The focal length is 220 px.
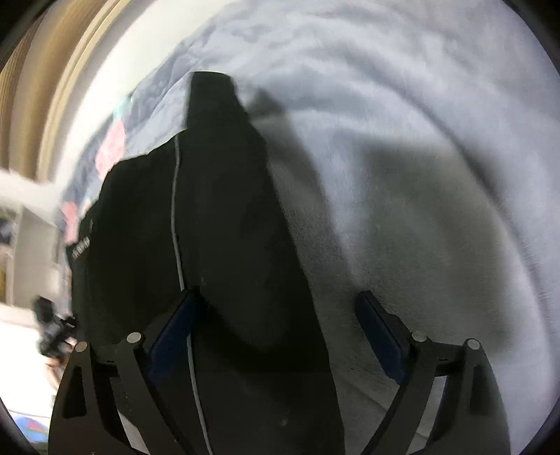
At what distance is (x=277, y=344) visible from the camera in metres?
0.09

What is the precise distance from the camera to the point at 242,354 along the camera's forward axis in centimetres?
8.7

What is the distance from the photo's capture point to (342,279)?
108 mm

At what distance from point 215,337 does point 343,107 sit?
156mm

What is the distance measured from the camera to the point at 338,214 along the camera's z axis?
116 millimetres

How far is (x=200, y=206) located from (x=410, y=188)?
118 millimetres

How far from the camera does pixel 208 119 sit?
0.445ft

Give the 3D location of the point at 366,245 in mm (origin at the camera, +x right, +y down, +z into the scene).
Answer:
(46, 7, 107)

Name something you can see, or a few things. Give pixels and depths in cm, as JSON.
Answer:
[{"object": "blanket", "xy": [420, 175], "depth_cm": 9.8}]

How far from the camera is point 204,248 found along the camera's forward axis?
10.8 centimetres

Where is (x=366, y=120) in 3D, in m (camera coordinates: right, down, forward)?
(0.055, -0.072, 0.115)

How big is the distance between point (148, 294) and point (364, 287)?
0.13m

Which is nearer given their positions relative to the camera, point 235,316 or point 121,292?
point 235,316

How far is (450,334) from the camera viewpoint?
2.95 inches

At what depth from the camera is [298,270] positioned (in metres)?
0.10

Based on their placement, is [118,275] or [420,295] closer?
[420,295]

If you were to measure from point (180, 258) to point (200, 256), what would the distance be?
0.02 metres
